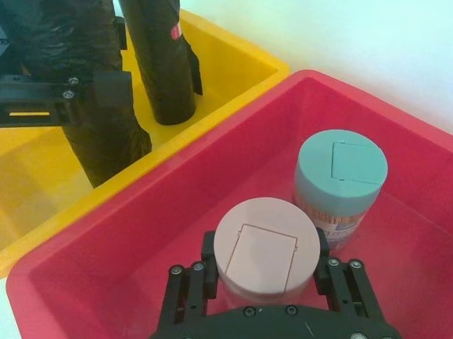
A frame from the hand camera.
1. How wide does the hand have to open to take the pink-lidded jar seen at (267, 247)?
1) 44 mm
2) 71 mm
1
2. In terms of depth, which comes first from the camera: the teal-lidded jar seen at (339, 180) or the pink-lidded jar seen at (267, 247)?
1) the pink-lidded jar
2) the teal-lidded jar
1
